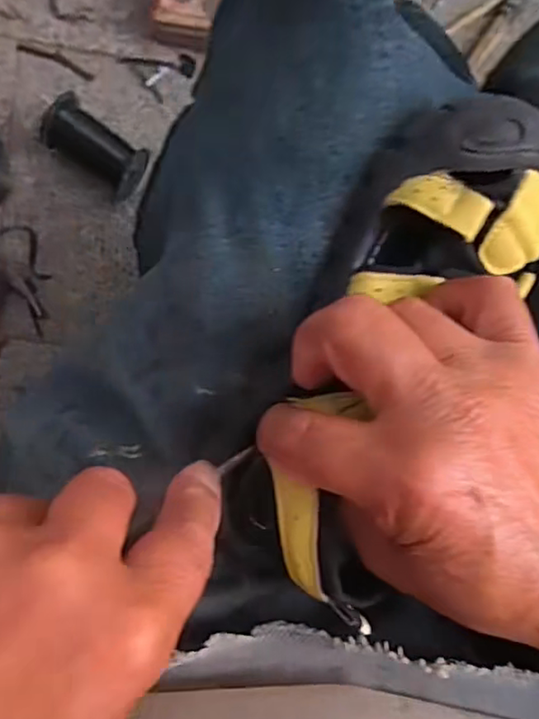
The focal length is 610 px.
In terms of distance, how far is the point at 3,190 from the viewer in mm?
643

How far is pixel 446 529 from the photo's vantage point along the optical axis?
173 millimetres

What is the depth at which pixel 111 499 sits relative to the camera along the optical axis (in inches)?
6.97

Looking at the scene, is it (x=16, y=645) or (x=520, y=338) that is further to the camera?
(x=520, y=338)

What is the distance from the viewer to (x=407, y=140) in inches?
9.39

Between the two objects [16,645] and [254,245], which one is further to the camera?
[254,245]

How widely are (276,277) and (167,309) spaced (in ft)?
0.155

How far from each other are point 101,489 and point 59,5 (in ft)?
2.066

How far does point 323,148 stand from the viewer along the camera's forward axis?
24.2 centimetres

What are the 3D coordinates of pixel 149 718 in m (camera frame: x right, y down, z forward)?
(-0.042, 0.128, 0.199)

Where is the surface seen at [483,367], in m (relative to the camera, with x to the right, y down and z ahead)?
(0.067, 0.004, 0.196)

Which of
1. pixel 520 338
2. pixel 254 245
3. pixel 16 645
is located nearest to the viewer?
pixel 16 645

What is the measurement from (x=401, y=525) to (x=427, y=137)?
139 millimetres

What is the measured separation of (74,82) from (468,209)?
555 millimetres

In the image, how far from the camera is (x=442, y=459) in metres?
0.171

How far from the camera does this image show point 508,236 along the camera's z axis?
0.239 m

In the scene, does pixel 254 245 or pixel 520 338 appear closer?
pixel 520 338

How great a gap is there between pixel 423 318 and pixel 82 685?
145mm

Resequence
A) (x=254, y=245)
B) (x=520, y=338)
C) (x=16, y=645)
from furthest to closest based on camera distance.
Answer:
(x=254, y=245) → (x=520, y=338) → (x=16, y=645)

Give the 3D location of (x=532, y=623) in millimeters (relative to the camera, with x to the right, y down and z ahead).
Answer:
(82, 83, 183)

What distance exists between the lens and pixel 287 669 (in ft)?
0.698

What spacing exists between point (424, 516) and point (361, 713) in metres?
0.079

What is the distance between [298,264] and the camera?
0.805 feet
